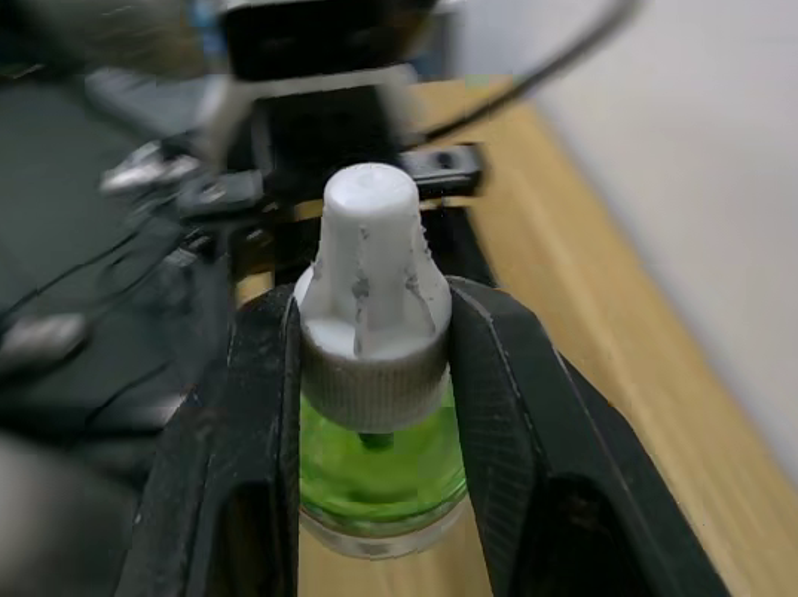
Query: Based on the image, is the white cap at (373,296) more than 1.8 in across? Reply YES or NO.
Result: NO
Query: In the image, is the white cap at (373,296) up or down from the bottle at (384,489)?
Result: up
